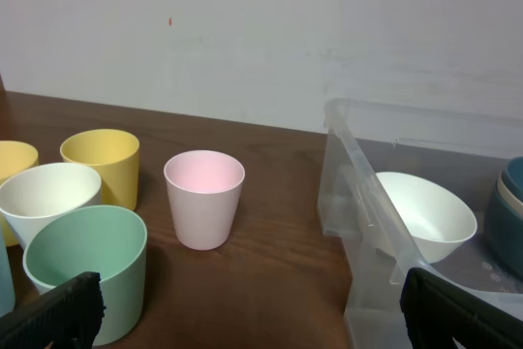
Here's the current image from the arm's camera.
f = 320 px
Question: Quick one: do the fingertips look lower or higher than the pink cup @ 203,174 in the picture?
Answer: In the picture, the fingertips appear lower than the pink cup @ 203,174.

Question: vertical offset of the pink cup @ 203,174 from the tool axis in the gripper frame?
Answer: It's 77 mm down.

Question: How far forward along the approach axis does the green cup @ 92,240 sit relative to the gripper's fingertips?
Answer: Roughly 133 mm ahead of the tips.

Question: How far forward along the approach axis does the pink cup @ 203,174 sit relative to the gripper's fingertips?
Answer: Roughly 237 mm ahead of the tips.

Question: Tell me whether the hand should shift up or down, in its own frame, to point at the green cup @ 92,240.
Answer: It's down in the gripper's frame.

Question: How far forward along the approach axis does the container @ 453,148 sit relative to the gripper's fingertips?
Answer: Roughly 283 mm ahead of the tips.

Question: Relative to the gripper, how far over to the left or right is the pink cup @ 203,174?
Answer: 46 mm left or so.

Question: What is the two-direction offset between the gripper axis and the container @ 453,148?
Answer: Shift 251 mm right and 65 mm down.

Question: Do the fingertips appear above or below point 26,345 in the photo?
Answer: The fingertips appear above point 26,345 in the photo.

